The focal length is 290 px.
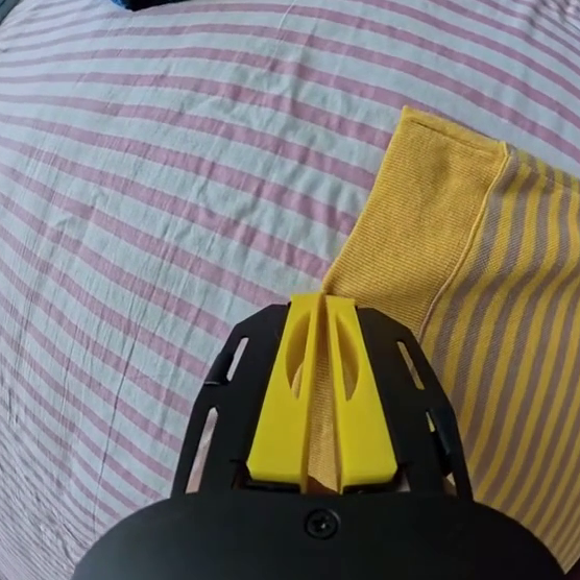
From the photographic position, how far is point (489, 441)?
0.199m

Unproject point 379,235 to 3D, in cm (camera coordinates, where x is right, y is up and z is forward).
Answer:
(6.7, 4.2, 21.4)

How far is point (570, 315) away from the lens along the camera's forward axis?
0.181 meters

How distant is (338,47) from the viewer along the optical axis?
0.240 metres

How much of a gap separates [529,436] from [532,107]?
32.4 centimetres

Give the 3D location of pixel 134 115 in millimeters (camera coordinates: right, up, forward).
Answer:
(-187, 205, 287)

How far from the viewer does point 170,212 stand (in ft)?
0.892

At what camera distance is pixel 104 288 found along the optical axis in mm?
285

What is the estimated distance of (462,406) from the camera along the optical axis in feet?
0.664

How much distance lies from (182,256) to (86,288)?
0.135 metres

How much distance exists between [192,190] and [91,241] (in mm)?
141

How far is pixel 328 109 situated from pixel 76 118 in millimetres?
346

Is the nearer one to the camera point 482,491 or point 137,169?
point 482,491

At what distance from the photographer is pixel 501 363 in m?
0.196

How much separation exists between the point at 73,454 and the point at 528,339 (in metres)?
0.530

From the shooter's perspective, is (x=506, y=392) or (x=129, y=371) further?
(x=129, y=371)

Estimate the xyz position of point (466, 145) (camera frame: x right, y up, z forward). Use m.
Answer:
(0.142, 0.120, 0.197)

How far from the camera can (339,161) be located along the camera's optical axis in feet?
0.791

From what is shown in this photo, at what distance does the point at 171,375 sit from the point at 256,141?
0.235 meters

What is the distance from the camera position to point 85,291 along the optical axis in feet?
0.955
